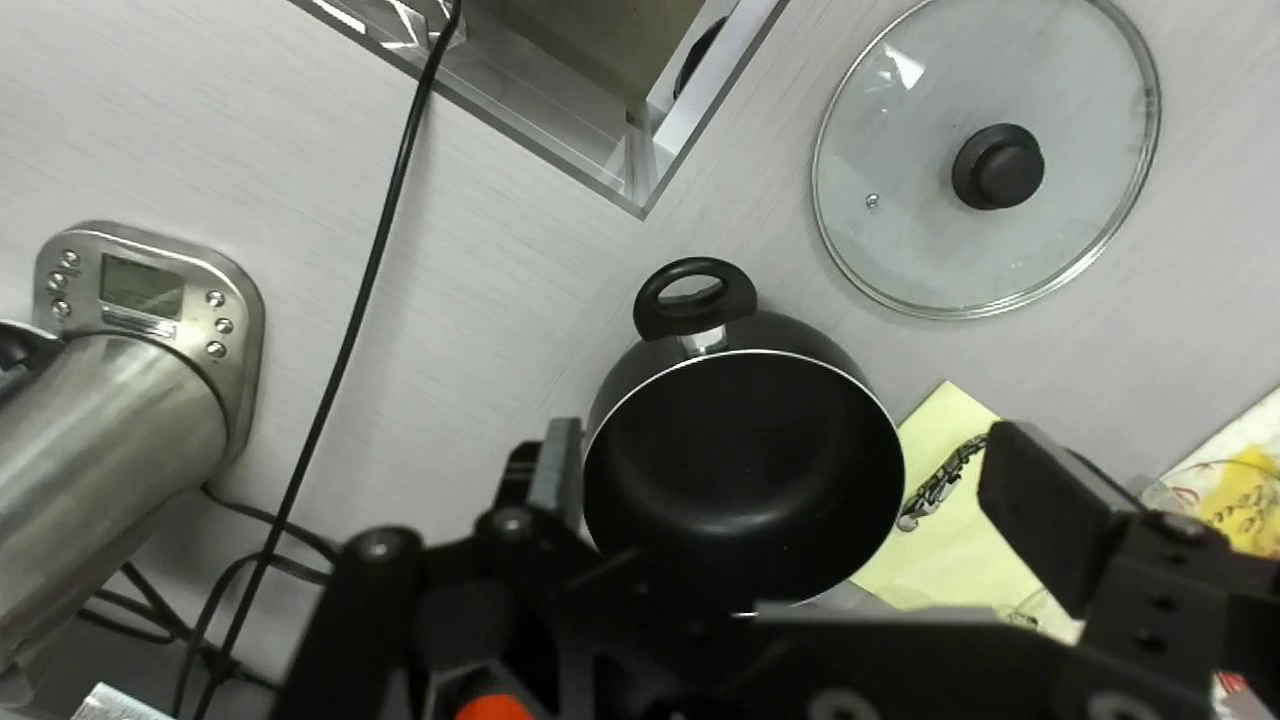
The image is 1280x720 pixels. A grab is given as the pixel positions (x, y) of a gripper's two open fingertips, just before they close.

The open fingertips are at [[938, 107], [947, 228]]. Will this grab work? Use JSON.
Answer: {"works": false, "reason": "misses"}

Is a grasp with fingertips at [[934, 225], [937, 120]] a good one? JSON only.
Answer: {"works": false, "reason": "misses"}

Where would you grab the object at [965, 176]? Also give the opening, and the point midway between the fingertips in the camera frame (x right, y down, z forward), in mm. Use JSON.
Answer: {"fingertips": [[935, 174], [1048, 157]], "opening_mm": 79, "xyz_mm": [250, -142, 527]}

